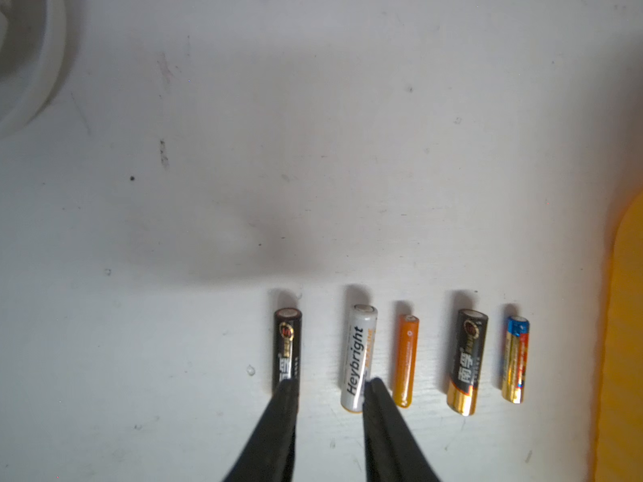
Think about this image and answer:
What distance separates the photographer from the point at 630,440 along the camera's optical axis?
135 mm

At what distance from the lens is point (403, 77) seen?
131 millimetres

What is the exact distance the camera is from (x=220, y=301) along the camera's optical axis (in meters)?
0.140

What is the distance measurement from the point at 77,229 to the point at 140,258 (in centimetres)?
3.1

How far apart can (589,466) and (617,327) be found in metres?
0.085

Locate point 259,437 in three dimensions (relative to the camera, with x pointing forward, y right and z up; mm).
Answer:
(70, -16, -46)

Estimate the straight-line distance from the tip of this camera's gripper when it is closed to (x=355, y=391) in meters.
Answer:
0.044

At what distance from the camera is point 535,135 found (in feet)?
0.443

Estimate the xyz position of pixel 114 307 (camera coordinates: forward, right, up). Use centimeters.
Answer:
(13.9, -10.2, -3.1)

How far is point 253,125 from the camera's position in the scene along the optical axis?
132 mm

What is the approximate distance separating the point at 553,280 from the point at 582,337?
0.125 ft

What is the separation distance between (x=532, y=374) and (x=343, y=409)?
0.110m

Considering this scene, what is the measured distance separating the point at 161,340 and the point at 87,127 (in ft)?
0.332

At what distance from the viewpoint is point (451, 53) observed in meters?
0.130

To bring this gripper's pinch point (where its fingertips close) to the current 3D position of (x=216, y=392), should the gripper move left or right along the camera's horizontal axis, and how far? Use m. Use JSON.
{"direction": "left", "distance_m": 0.059}

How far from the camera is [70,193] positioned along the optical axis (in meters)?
0.133

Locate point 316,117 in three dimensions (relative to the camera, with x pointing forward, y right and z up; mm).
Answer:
(132, -2, 57)

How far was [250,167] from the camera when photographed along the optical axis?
0.439ft

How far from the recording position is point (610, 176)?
0.138 m

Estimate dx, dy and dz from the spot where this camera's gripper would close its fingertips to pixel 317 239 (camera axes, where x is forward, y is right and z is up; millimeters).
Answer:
(42, -6, 50)

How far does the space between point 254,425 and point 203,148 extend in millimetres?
136

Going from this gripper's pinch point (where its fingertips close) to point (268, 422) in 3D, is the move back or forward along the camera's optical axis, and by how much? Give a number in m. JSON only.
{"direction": "back", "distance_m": 0.022}
